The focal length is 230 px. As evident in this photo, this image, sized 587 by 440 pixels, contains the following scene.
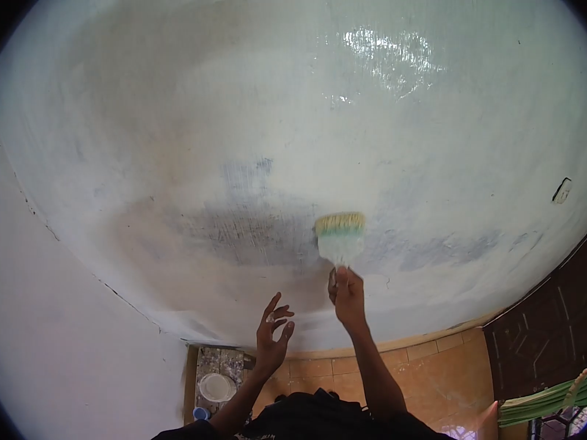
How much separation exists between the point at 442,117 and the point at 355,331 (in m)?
0.37

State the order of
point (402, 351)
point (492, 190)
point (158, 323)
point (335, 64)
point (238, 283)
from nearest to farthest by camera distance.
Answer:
point (335, 64) < point (492, 190) < point (238, 283) < point (158, 323) < point (402, 351)

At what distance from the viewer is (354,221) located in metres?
0.33

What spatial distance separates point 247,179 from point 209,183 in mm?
53

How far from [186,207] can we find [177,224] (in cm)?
5.0

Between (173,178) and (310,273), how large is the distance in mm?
315

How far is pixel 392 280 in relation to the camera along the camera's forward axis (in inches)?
19.68

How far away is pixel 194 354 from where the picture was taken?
1.06 metres

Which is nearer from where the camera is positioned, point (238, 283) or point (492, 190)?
point (492, 190)

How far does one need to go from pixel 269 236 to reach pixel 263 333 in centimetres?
20.3

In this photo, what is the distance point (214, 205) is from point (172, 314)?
0.61 metres

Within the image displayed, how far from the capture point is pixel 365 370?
359 millimetres

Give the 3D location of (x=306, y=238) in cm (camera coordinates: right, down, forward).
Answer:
(2.1, 3.0, 37.0)

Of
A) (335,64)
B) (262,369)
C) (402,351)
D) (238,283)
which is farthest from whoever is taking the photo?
(402,351)

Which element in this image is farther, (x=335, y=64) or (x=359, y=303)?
(x=359, y=303)

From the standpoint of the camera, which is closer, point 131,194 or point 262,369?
point 131,194

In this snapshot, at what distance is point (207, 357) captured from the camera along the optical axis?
962 millimetres

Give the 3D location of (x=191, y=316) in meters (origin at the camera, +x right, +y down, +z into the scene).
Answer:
(-0.372, 0.344, 0.702)

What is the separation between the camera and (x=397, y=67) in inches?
6.84

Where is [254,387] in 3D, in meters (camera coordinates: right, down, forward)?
(-0.084, 0.345, 0.366)

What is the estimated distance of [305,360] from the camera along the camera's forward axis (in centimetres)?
133.6

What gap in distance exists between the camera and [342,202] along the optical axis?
0.31m

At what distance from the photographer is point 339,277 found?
0.37 meters
